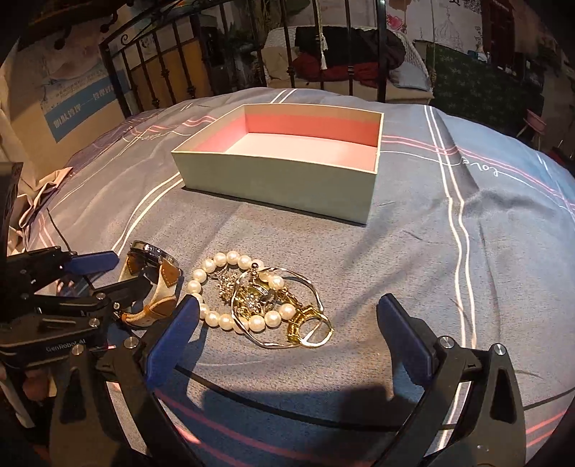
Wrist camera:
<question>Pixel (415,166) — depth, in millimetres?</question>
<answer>219</answer>
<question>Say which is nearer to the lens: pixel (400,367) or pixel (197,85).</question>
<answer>pixel (400,367)</answer>
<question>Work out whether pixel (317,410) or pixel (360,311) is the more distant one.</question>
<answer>pixel (360,311)</answer>
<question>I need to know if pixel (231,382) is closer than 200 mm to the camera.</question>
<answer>Yep</answer>
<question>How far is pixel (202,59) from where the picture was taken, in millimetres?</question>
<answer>649</answer>
